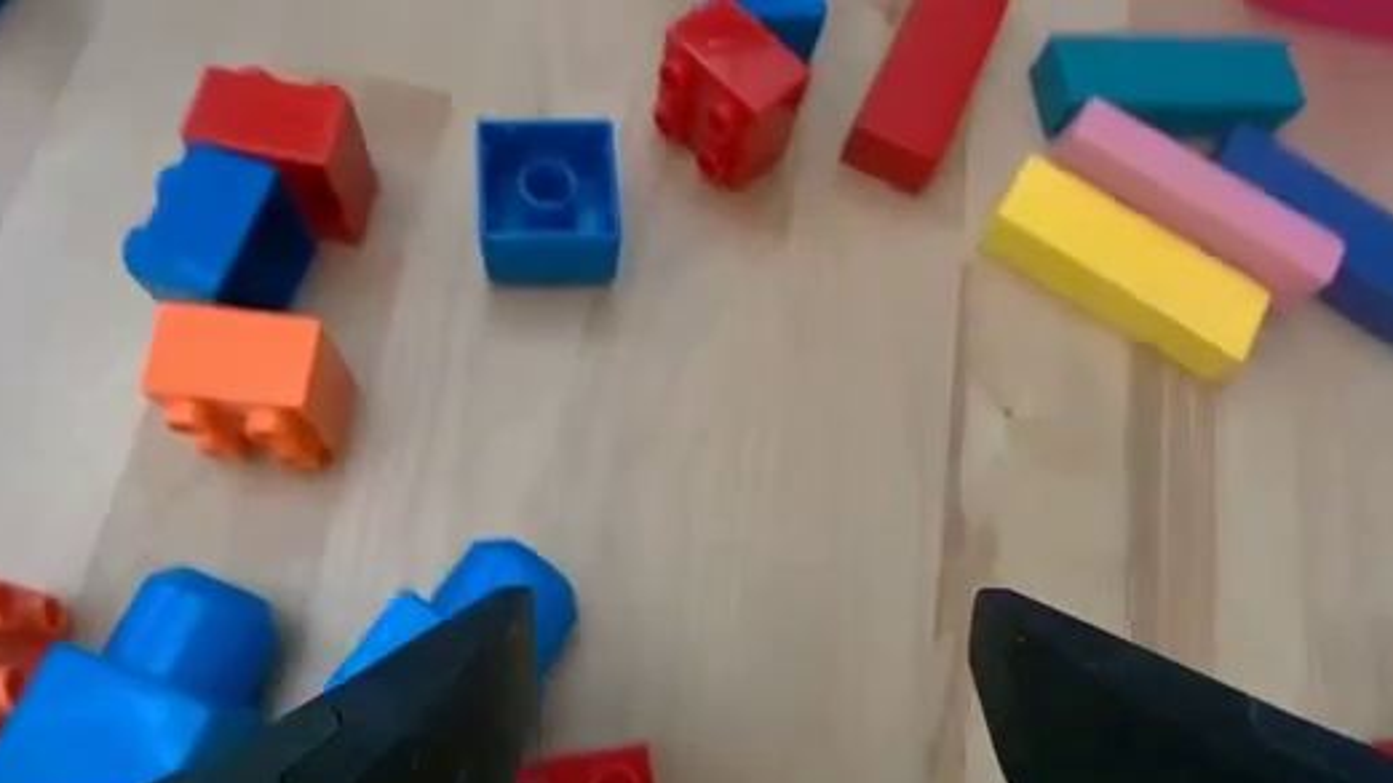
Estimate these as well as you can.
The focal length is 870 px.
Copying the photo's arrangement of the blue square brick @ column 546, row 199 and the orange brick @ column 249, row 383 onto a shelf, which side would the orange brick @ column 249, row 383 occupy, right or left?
left

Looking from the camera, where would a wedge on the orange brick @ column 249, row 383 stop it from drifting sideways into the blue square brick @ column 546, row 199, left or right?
right

